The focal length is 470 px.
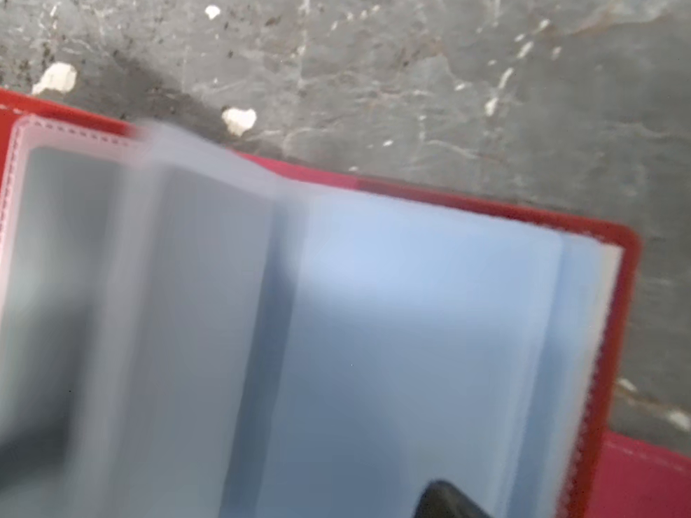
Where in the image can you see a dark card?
[56,248]

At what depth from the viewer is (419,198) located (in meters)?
0.122

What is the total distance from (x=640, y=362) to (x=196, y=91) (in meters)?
0.116

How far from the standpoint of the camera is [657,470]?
129 millimetres

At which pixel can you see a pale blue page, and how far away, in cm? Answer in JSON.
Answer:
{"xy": [405, 336], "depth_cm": 11.4}

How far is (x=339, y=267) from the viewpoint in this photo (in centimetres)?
11.2

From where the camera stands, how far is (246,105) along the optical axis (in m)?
0.116

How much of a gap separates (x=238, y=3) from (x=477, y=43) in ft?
0.188

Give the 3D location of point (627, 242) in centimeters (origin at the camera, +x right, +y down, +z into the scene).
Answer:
(5.7, -0.4, 12.8)

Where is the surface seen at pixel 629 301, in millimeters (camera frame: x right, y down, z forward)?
(58, 8, 129)

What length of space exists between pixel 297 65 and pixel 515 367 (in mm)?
80

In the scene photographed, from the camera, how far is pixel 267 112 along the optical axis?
0.117 m

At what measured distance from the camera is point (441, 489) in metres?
0.097

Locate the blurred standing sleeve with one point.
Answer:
(182, 320)

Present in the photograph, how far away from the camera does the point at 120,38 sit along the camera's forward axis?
11.1 centimetres

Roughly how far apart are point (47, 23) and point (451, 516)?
139 mm

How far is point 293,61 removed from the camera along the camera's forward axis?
11.7cm
